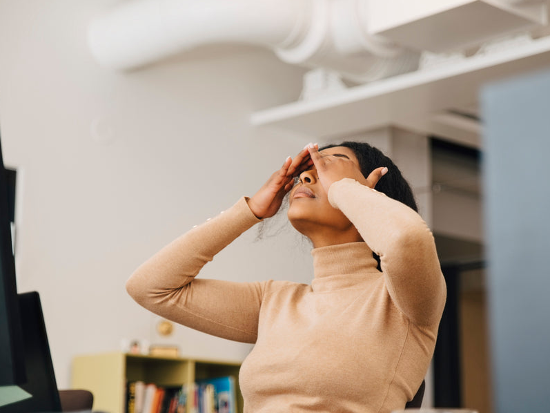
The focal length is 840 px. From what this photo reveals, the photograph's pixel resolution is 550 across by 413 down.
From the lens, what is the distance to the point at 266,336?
60.3 inches

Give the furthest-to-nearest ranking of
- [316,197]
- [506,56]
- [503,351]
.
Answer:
[506,56] > [316,197] > [503,351]

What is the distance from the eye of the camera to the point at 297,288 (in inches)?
65.3

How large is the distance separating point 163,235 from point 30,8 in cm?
122

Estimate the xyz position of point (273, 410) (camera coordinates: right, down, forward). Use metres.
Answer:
(0.00, 0.35, 1.42)

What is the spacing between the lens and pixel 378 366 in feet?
4.61

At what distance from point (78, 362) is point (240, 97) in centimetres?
175

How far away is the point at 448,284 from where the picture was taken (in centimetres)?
521

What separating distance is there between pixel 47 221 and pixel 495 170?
11.1 feet

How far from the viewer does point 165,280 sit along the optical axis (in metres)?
1.69

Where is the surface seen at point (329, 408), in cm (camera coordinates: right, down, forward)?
(9, 34, 139)

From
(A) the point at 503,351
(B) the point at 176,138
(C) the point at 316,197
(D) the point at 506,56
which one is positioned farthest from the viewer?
(B) the point at 176,138

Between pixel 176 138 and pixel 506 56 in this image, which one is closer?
pixel 506 56

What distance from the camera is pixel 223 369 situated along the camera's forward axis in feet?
13.1

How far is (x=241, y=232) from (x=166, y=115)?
2.61m

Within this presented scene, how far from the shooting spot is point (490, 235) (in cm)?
51

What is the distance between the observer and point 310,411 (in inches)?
54.7

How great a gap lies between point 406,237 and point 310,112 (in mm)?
3141

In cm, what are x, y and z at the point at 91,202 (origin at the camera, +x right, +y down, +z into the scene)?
(-85, -2, 391)

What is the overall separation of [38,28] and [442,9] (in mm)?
1878

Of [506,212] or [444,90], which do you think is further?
[444,90]

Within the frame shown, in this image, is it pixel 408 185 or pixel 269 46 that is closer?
pixel 408 185

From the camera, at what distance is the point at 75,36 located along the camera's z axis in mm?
4011
